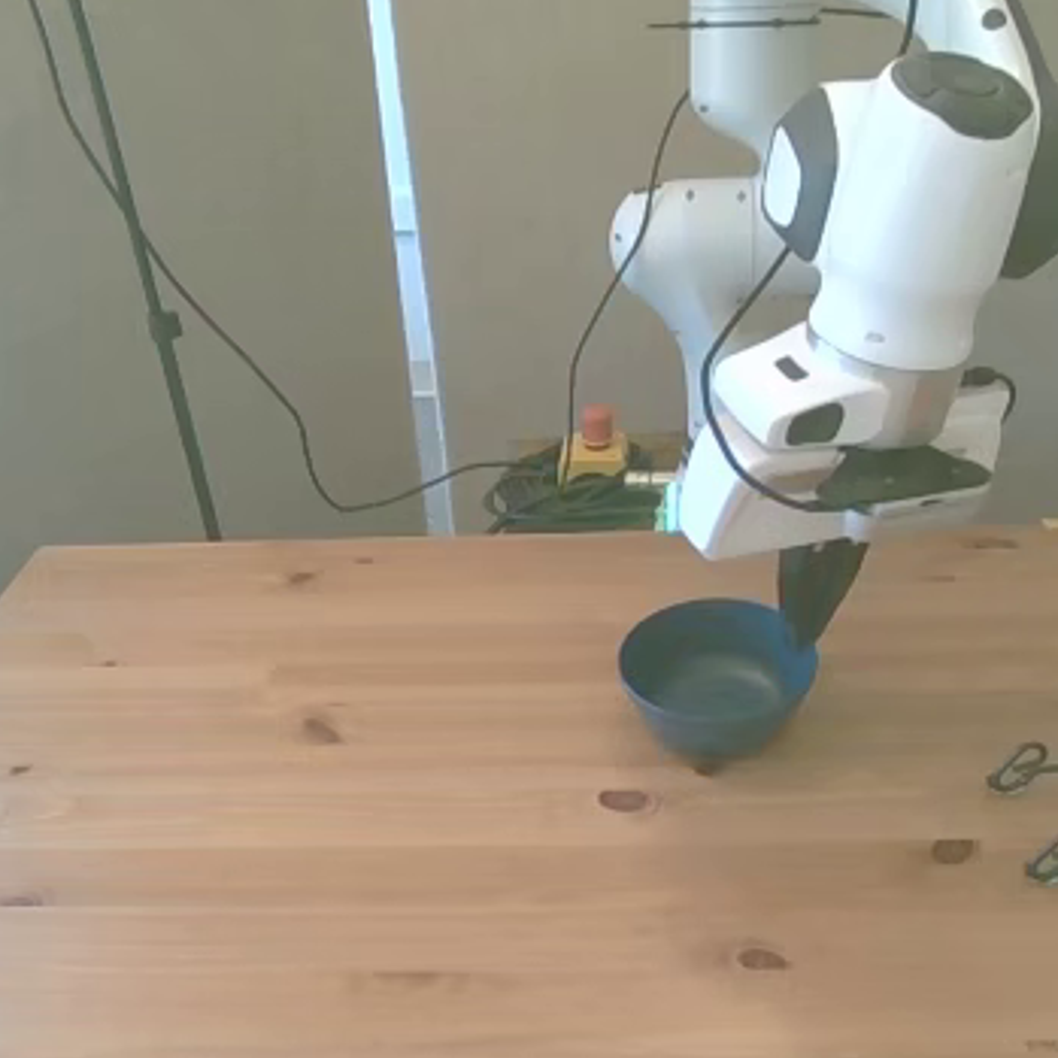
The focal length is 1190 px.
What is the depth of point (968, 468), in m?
0.709
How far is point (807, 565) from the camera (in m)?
0.718
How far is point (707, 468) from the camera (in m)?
0.648
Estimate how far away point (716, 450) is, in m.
0.642
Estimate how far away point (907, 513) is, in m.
0.712
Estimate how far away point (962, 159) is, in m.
0.542
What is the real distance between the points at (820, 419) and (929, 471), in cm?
11.7
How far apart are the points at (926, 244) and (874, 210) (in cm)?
2.9
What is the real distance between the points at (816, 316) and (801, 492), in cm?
9.7
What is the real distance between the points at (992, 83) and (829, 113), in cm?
9.2
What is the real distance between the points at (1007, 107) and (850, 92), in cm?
9.6
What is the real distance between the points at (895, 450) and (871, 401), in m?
0.051
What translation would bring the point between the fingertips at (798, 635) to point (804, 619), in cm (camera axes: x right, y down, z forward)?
-0.1, -1.0, -2.6
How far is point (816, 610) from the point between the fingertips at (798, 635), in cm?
3.1
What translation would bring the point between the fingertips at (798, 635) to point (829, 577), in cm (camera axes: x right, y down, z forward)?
1.0, -3.6, -4.3
